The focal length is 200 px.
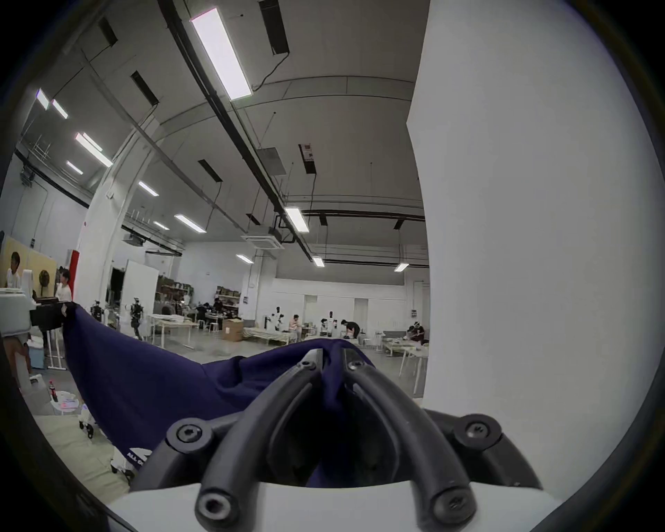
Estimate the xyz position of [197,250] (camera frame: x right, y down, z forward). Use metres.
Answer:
(-7.816, -0.928, 9.694)

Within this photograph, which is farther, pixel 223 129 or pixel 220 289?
pixel 220 289

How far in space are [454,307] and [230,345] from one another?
6.957 m

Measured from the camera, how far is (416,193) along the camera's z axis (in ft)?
18.829

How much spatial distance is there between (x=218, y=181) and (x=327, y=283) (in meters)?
6.181

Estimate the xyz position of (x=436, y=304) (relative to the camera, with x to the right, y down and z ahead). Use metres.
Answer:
(0.550, 0.202, 0.942)

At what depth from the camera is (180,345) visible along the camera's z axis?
4168mm

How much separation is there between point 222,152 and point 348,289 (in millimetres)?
7224

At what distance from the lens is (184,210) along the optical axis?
7.185 meters

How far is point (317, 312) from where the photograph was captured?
336.71 inches

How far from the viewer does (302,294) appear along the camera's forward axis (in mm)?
8816

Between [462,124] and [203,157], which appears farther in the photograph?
[203,157]

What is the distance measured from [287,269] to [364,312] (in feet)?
13.508

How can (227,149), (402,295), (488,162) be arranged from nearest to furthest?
(488,162)
(227,149)
(402,295)

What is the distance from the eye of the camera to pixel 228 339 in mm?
6487

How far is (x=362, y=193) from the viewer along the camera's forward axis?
613.6 centimetres

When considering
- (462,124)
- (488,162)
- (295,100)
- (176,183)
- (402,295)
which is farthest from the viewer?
(402,295)

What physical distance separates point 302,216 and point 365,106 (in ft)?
9.079

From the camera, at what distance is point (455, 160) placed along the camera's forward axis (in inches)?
28.36

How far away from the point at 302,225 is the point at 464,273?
425.4cm

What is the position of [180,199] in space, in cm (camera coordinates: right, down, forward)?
(-645.7, -284.1, 642.3)

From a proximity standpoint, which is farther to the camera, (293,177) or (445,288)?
(293,177)

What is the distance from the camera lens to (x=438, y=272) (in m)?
0.952
